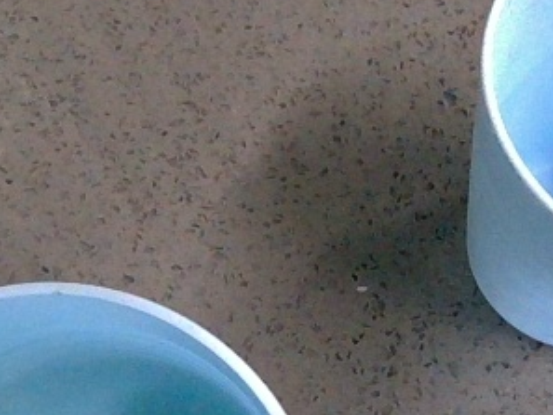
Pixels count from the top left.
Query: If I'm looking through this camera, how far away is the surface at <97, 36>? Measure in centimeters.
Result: 24.8 centimeters
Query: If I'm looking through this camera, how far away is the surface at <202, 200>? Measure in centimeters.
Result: 22.0 centimeters
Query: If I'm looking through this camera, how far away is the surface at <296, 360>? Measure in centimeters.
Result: 19.8 centimeters
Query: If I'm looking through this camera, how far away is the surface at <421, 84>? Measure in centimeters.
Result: 22.9 centimeters
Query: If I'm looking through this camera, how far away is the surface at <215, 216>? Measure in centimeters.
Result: 21.7 centimeters
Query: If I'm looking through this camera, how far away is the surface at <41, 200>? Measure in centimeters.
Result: 22.5 centimeters
